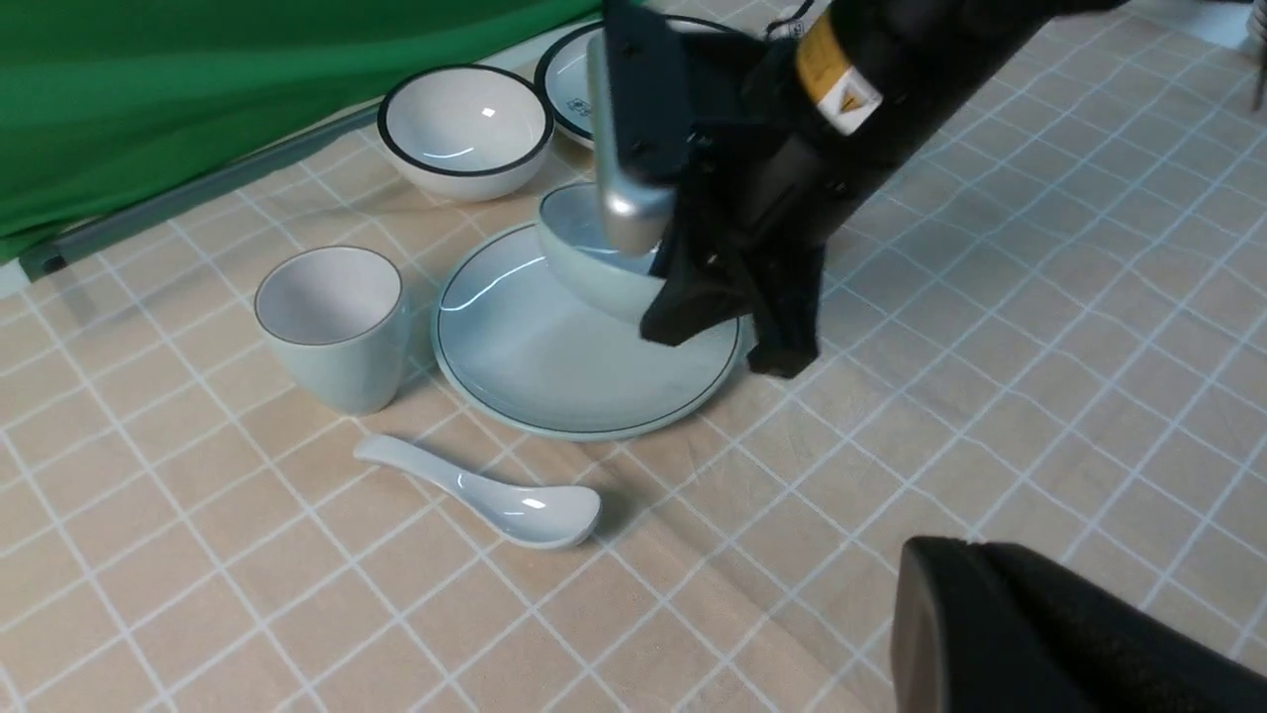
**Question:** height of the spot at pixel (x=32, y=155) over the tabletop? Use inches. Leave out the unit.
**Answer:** 2.1

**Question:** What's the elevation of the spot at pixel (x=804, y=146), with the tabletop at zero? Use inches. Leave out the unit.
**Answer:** 8.8

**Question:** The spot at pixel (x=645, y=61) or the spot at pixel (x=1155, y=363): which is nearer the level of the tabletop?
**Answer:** spot at pixel (x=1155, y=363)

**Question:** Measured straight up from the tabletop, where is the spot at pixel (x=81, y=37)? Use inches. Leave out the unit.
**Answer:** 4.2

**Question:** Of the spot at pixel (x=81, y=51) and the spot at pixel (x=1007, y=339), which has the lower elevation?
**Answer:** spot at pixel (x=1007, y=339)

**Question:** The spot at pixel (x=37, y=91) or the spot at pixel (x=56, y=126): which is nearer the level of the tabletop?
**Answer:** spot at pixel (x=56, y=126)

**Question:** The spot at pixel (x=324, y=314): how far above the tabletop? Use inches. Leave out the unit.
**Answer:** 1.9

